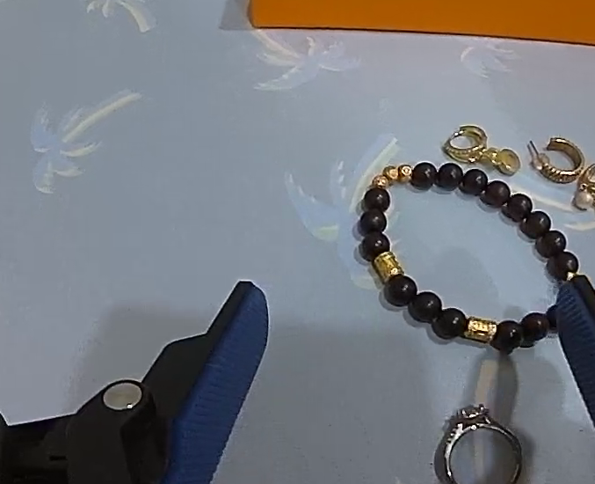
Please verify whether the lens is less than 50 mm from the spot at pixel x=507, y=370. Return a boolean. false
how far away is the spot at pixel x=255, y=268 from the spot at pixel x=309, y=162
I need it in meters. 0.043 m
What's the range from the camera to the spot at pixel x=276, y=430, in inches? 5.1 in
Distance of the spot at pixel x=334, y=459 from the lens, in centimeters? 12.4 cm
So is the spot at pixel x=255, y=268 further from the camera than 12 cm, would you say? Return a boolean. true
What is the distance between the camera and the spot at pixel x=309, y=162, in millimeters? 175 mm
